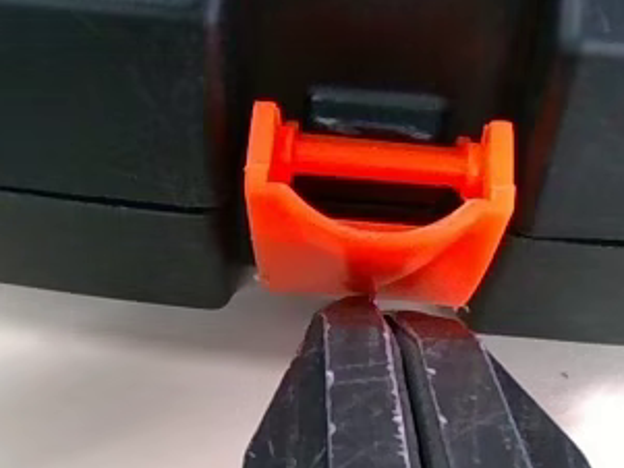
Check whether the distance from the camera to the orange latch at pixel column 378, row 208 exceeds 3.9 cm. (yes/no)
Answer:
yes
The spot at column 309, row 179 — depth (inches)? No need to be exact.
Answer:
Approximately 3 in.
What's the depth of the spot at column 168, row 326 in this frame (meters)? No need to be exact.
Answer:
The spot at column 168, row 326 sits about 0.11 m away.
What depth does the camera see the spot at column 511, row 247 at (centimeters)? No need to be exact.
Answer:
Roughly 9 cm from the viewpoint.
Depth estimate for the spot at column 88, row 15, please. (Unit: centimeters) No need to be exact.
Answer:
7 cm from the camera.
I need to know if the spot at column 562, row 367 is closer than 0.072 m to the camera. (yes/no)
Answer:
no
